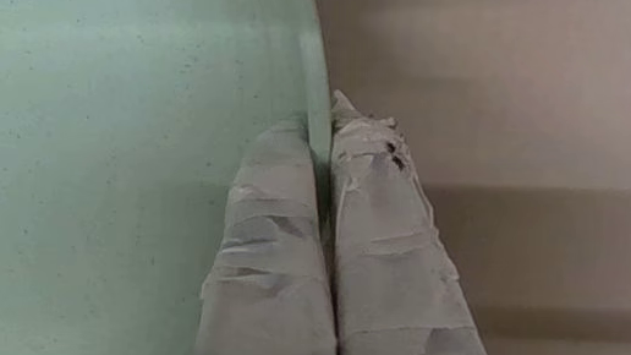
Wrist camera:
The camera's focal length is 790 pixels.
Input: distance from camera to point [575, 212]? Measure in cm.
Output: 16.5 centimetres
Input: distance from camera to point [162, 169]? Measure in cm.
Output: 16.7 centimetres
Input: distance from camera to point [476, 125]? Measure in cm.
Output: 15.8 centimetres
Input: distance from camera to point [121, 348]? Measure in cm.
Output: 18.4 centimetres
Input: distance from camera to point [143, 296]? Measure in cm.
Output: 18.0 centimetres
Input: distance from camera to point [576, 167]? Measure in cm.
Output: 16.0 centimetres
